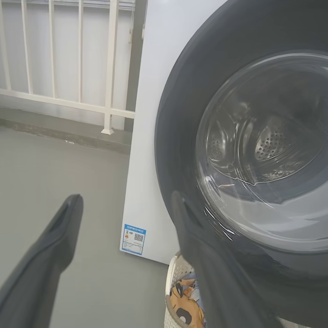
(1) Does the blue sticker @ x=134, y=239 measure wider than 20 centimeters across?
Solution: no
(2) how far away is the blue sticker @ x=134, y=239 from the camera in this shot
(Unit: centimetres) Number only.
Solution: 65.7
